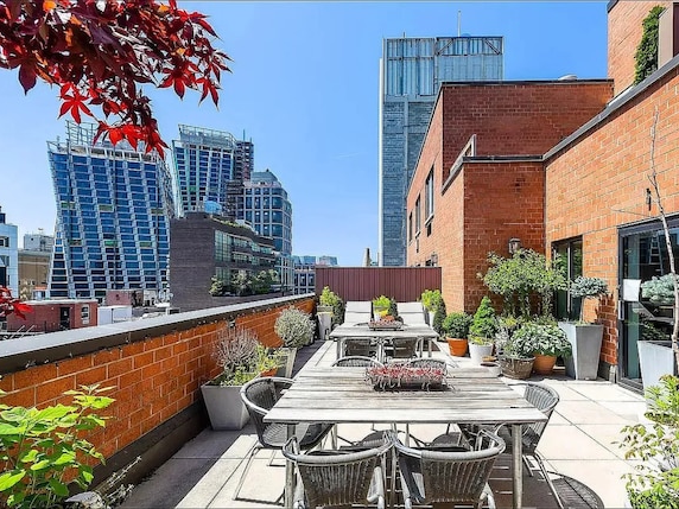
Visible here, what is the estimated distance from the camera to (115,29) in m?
1.09

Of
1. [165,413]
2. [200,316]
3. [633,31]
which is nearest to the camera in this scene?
[165,413]

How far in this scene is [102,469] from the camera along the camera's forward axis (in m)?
2.61

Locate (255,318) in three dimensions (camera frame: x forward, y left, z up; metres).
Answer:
(5.93, 1.17, -0.90)

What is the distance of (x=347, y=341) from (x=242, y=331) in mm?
2371

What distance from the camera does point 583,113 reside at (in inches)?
388

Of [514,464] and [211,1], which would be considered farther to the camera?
[211,1]

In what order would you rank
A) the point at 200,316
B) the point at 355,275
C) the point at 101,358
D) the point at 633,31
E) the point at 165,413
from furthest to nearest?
1. the point at 355,275
2. the point at 633,31
3. the point at 200,316
4. the point at 165,413
5. the point at 101,358

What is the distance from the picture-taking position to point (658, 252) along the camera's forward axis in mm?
4537

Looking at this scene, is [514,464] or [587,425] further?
[587,425]

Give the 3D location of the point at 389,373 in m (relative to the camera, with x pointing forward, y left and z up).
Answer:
(2.89, -0.35, -0.82)

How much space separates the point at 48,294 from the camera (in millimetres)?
80918

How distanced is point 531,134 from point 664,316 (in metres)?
6.69

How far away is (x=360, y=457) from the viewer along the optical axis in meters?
2.00

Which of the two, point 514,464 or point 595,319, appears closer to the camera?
point 514,464

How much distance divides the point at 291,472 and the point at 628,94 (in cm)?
557

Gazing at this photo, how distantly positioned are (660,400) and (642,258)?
304cm

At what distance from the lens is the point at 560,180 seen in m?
6.99

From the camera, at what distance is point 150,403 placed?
3.22 m

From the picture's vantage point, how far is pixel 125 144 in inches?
61.8

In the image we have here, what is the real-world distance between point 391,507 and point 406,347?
4595mm

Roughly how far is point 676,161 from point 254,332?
519 centimetres

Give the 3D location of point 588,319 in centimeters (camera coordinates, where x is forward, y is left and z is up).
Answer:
(617, -369, -97)
